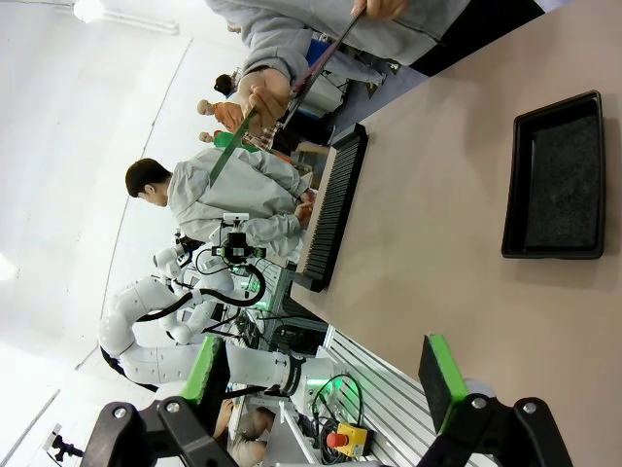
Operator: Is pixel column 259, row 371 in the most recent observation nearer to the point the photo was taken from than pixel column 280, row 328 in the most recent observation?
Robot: Yep.
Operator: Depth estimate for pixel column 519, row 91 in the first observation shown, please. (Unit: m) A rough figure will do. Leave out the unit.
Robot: 0.42
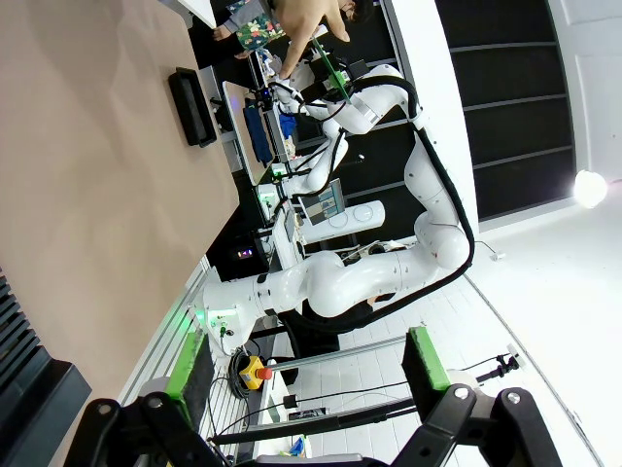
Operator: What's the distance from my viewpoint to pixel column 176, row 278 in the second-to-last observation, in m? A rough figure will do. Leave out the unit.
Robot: 1.85
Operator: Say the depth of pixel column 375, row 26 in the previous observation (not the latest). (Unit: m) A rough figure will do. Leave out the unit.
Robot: 0.66
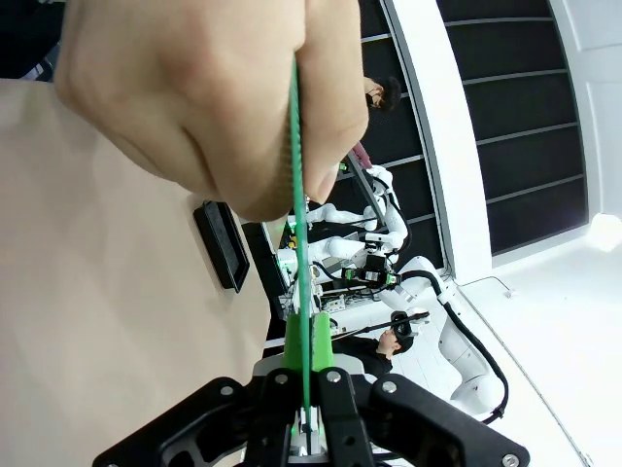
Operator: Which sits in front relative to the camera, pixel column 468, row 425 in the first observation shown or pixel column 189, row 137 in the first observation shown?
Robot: pixel column 468, row 425 in the first observation shown
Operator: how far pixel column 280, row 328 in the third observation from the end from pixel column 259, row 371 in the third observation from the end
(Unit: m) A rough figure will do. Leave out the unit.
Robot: 1.21
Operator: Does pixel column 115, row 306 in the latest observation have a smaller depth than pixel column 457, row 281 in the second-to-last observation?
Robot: Yep.
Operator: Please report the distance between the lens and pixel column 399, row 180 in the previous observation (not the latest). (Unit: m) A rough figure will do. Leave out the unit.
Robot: 4.82
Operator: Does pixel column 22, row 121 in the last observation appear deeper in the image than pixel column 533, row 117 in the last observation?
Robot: Nope.
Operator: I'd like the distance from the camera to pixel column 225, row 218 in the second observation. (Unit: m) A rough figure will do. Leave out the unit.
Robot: 0.84
